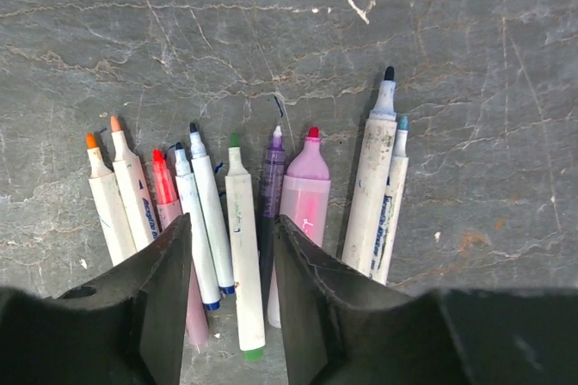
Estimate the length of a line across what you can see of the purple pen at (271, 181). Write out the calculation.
Real size ≈ 7.8 cm
Endpoints: (260, 279), (278, 126)
Apparent size = √((278 − 260)² + (279 − 126)²) = 154 px
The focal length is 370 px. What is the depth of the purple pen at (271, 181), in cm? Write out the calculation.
Depth = focal length × real size ÷ apparent size = 370 × 7.8 ÷ 154 = 18.7 cm
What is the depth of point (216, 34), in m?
0.178
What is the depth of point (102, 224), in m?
0.176
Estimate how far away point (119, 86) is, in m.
0.176
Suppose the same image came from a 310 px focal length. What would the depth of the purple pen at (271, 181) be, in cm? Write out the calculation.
Depth = focal length × real size ÷ apparent size = 310 × 7.8 ÷ 154 = 15.7 cm
